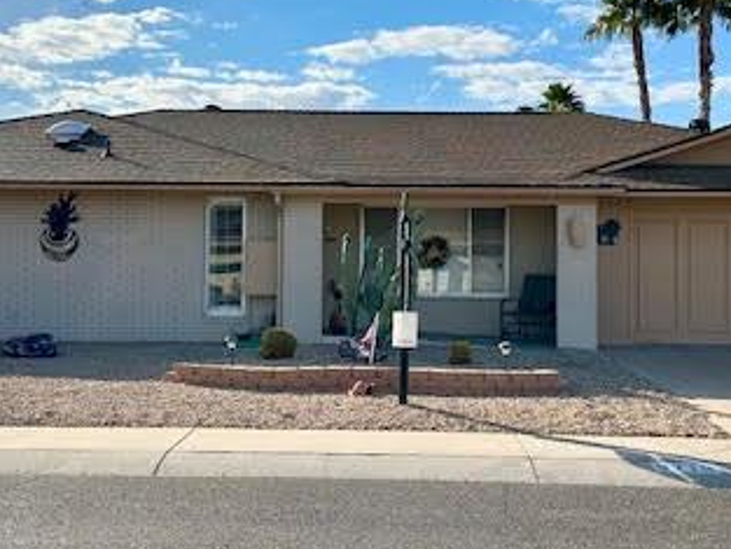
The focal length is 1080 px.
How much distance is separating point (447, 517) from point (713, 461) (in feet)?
9.91

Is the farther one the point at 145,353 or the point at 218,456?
the point at 145,353

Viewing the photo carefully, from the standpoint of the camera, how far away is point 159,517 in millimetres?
7278

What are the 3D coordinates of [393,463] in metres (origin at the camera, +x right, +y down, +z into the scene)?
(0.23, 1.57, 9.07)

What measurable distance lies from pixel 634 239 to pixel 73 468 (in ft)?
38.6

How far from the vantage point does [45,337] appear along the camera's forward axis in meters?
15.8

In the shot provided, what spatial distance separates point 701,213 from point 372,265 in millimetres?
6406

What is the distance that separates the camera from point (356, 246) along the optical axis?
717 inches

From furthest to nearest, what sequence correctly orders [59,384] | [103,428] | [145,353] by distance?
[145,353] > [59,384] > [103,428]

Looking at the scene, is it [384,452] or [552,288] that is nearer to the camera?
[384,452]

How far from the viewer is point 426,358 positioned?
15.2 meters

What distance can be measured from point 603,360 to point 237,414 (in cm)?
657

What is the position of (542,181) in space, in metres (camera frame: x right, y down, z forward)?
(2.80, -1.48, 17.01)

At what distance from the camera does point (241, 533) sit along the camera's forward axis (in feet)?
22.5

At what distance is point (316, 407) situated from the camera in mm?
11593

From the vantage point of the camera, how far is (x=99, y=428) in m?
10.5

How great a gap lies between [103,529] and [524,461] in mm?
3704

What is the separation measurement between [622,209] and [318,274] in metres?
5.19

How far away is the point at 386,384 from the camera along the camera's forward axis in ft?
42.3

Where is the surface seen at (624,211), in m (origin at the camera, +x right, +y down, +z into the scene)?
(4.32, -1.05, 17.96)

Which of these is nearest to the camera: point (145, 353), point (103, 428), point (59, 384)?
point (103, 428)

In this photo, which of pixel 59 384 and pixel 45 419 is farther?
pixel 59 384

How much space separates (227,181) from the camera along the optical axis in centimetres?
1682
